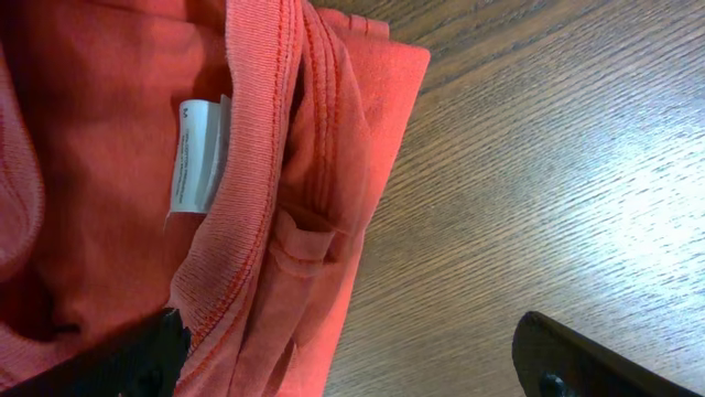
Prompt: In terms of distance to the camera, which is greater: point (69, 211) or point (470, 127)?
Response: point (470, 127)

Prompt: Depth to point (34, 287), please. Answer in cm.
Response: 11.9 cm

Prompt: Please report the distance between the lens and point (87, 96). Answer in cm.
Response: 11.0 cm

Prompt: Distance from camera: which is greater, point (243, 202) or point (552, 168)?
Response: point (552, 168)

